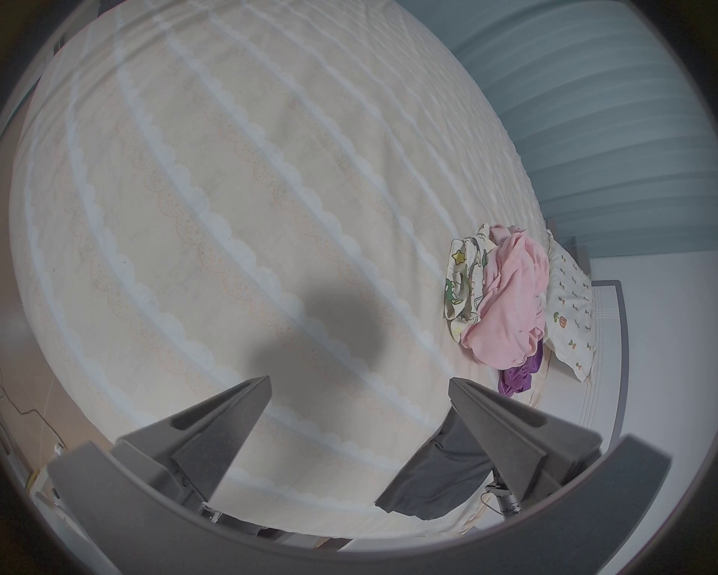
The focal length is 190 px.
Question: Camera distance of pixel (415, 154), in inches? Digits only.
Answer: 9.3

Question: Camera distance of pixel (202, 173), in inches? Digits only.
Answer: 4.5

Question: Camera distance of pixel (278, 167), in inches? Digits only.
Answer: 5.8

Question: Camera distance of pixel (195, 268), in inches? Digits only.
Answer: 4.6

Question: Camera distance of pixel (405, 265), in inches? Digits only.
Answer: 8.5

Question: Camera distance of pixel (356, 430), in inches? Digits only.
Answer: 7.0

